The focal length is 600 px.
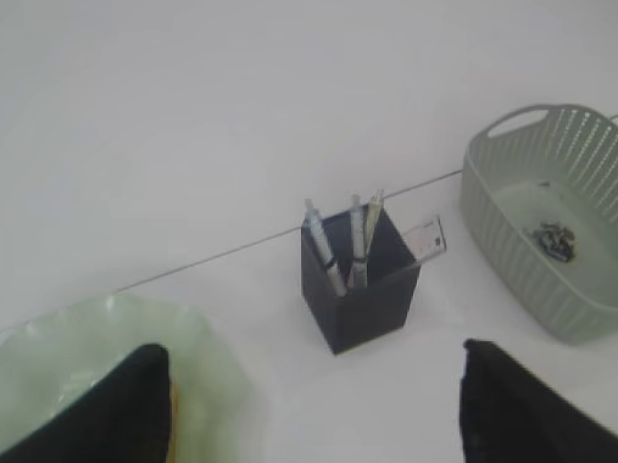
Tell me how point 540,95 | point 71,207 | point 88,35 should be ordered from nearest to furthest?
point 71,207, point 540,95, point 88,35

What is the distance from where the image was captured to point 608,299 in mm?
561

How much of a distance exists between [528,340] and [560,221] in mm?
146

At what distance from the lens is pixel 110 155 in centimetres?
66.5

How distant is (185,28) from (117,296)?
0.433 meters

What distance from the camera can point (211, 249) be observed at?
593 millimetres

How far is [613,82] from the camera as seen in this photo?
728 mm

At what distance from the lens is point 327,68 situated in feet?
2.447

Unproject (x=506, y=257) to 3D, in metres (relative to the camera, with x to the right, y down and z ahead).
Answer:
(0.175, 0.023, 0.534)

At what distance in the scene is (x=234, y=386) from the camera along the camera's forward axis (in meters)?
0.460

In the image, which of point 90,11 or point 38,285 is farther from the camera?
point 90,11

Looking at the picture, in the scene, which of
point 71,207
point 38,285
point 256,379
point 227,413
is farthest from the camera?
point 71,207

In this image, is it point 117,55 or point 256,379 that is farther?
point 117,55

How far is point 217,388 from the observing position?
473 millimetres

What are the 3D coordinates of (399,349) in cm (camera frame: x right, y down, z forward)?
(8.0, 10.4, 53.2)

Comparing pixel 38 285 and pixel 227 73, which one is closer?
pixel 38 285

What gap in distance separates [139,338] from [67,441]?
0.446 m

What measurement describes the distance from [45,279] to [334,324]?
0.289 m

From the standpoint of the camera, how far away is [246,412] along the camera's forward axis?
0.501 meters

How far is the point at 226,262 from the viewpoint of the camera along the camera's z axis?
1.914ft

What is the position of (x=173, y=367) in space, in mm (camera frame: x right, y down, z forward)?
(-114, 114, 504)

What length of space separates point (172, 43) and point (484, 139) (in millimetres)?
427

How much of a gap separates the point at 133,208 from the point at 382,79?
33.6 centimetres
